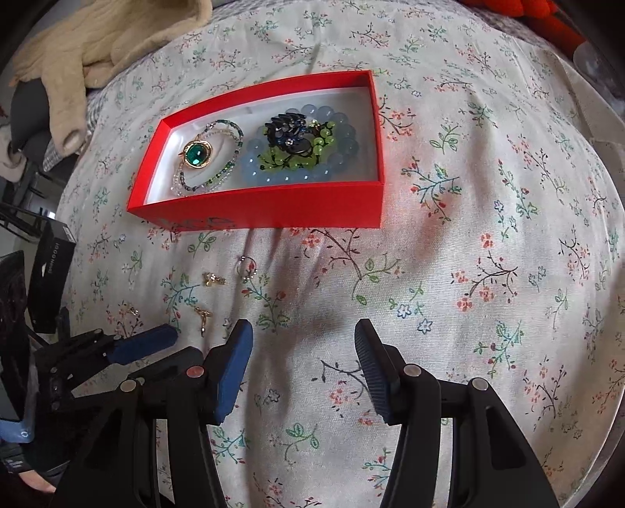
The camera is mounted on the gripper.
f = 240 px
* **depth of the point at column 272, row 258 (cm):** 17
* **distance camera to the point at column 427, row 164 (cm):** 15
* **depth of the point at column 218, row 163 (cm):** 15
